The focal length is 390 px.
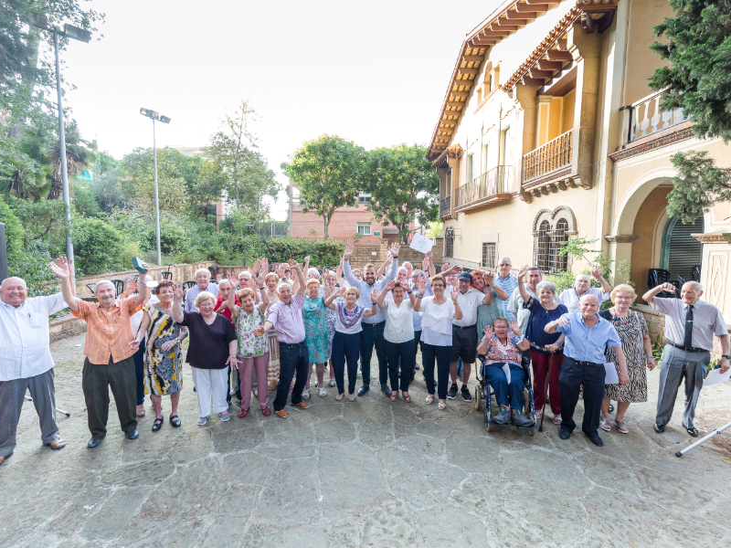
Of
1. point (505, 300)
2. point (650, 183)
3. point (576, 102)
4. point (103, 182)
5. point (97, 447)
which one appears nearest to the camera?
point (97, 447)

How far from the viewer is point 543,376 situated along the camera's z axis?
4860mm

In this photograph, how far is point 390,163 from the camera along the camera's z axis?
25223 millimetres

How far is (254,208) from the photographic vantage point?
26045 mm

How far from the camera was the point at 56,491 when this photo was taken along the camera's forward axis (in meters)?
3.40

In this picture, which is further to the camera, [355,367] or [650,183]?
[650,183]

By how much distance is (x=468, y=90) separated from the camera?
17.7 meters

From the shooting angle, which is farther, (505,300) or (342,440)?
(505,300)

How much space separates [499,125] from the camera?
14.0 metres

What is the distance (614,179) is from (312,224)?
29.2 m

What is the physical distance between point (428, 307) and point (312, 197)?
886 inches

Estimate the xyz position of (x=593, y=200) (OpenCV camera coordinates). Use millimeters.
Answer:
(5152, -1668, 9132)

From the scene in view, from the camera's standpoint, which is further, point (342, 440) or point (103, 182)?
point (103, 182)

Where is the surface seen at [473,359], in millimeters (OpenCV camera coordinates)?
(1477, 1172, 5471)

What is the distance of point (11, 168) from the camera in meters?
10.0

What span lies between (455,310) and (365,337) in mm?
1289

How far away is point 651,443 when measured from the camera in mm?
4449

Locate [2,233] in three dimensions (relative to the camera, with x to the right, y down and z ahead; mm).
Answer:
(-4131, -462, 4351)

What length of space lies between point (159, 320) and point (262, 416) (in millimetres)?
1735

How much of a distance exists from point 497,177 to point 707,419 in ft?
32.8

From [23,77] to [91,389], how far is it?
10902mm

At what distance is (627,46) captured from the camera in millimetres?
8271

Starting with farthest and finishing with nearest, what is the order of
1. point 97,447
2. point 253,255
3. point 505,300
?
point 253,255 > point 505,300 > point 97,447
